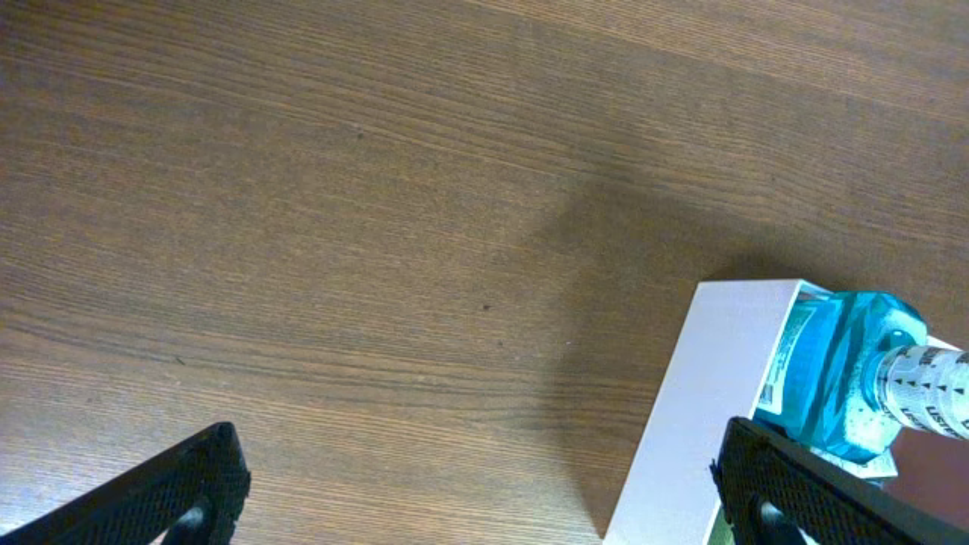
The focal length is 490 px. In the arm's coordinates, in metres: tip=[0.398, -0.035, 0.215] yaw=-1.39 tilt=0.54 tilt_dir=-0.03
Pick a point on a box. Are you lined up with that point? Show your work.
Box: pixel (668, 507)
Going straight down, the gripper lands at: (441, 348)
Error right in the image ≈ 0.131 m
Error up in the image ≈ -0.089 m
Image right, in the arm's axes = (cos(yaw), sin(yaw)) = (cos(-1.39), sin(-1.39)) = (0.180, -0.984)
Image up, in the arm's axes = (-sin(yaw), cos(yaw)) = (0.984, 0.180)
Move = error right × image right + error up × image up = 0.131 × (0.180, -0.984) + (-0.089) × (0.984, 0.180) = (-0.064, -0.145) m
Goal = tip + move = (0.398, -0.035) + (-0.064, -0.145) = (0.334, -0.180) m
Distance to move = √((-0.064)² + (-0.145)²) = 0.158 m
Lined up (within 0.02 m)? 0.158 ≥ 0.02, so no
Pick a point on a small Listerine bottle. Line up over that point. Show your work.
Small Listerine bottle: pixel (859, 383)
Going straight down, the gripper lands at: (441, 348)
Error right in the image ≈ 0.172 m
Error up in the image ≈ -0.004 m
Image right, in the arm's axes = (cos(yaw), sin(yaw)) = (cos(-1.39), sin(-1.39)) = (0.180, -0.984)
Image up, in the arm's axes = (-sin(yaw), cos(yaw)) = (0.984, 0.180)
Move = error right × image right + error up × image up = 0.172 × (0.180, -0.984) + (-0.004) × (0.984, 0.180) = (0.027, -0.170) m
Goal = tip + move = (0.398, -0.035) + (0.027, -0.170) = (0.425, -0.205) m
Distance to move = √(0.027² + (-0.170)²) = 0.172 m
Lined up before the move (within 0.02 m)? 0.172 ≥ 0.02, so no
